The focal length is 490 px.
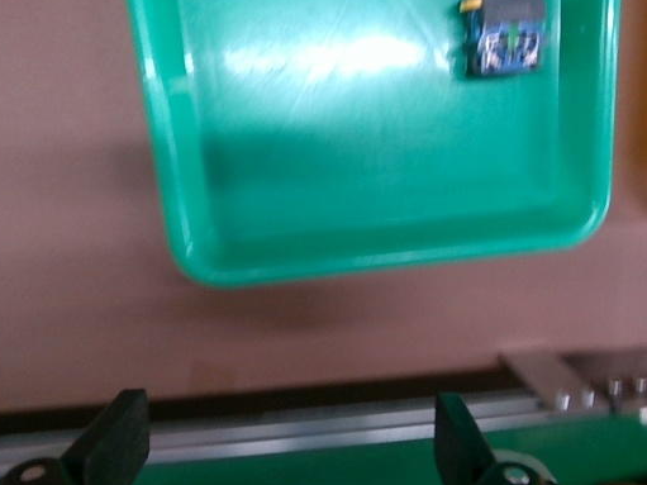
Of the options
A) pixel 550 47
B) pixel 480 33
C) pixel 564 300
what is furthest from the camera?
pixel 564 300

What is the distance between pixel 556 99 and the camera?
0.924 feet

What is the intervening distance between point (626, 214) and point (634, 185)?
0.02 m

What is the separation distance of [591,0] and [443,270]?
17.1 cm

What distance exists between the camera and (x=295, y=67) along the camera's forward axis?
27.0 centimetres

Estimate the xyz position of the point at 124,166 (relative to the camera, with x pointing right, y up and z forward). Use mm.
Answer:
(-114, 44, 280)

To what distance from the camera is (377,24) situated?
266 millimetres

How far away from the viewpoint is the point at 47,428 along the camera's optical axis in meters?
0.32

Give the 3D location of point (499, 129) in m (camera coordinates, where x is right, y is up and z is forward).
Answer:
(0.104, 0.067, 0.285)

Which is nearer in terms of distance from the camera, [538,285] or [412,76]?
[412,76]

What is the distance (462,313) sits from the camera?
0.32 m

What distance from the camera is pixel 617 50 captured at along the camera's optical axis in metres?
0.26

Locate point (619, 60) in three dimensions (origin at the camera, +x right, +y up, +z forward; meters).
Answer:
(0.172, 0.106, 0.277)

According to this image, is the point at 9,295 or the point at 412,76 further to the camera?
the point at 9,295

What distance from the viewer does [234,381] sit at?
1.056 ft

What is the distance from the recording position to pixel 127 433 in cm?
13.7

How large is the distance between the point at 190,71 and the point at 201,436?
19.9cm

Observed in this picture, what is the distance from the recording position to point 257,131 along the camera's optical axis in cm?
27.8

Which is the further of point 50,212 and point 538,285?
point 538,285

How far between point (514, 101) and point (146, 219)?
0.744 ft

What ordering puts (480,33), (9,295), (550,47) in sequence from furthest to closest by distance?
1. (9,295)
2. (550,47)
3. (480,33)

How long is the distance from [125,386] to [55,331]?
0.184 ft

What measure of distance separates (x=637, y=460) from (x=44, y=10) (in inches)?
16.08
